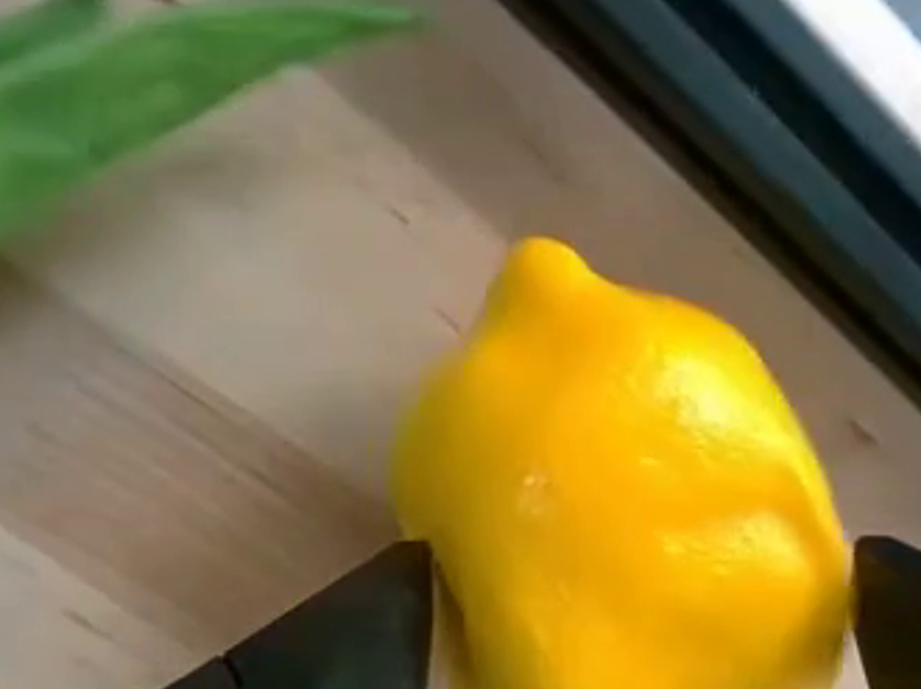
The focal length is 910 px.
Distance between end-effector fingertips and the yellow lemon near [620, 531] (centimeters)? Leave out the unit.
1.9

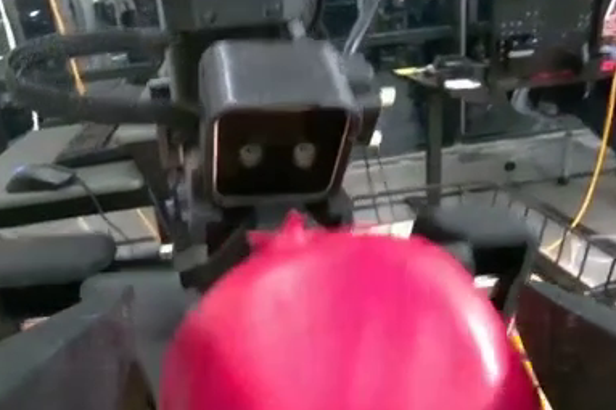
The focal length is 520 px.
Distance between end-effector fingertips and the pomegranate near [356, 359] (centimeters)? Leave out the unit.
1.9

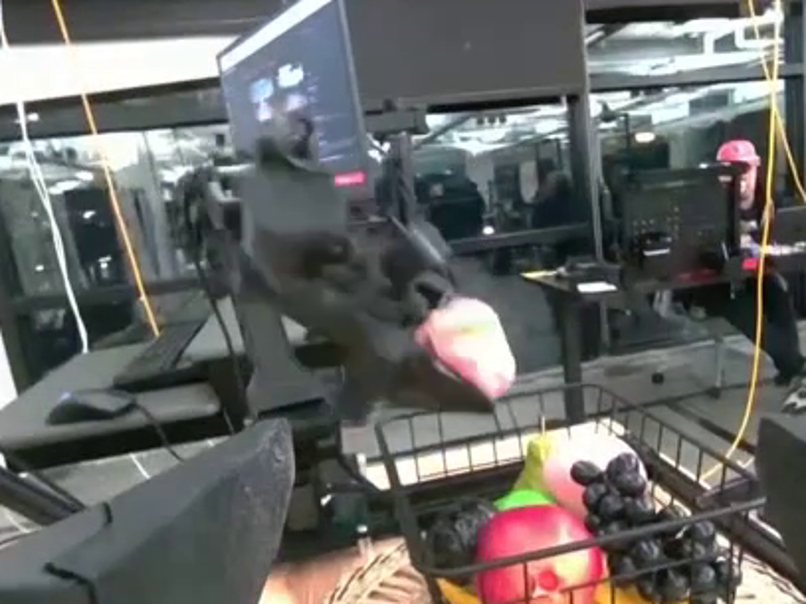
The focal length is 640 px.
Distance between end-effector fingertips and the pink peach near [466, 349] (centimeters)? Leave out the unit.
35.7

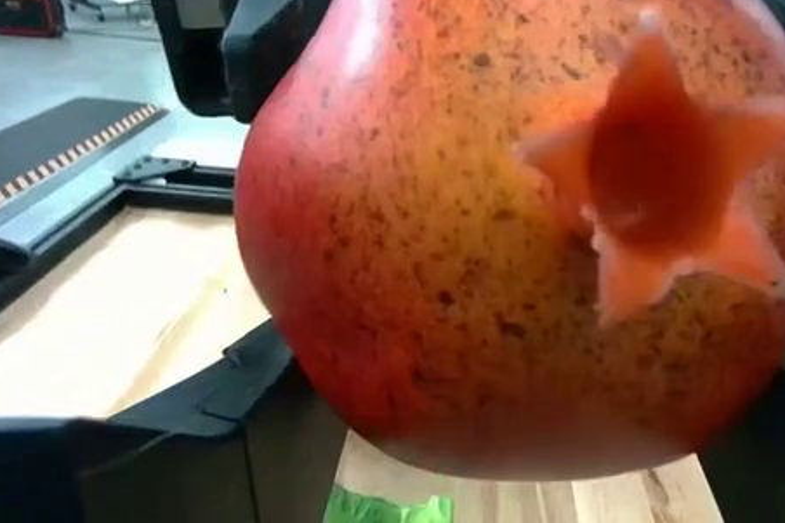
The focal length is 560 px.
Distance between end-effector fingertips and the fruit near [468, 228] (centimeters)? Leave out the unit.
5.5

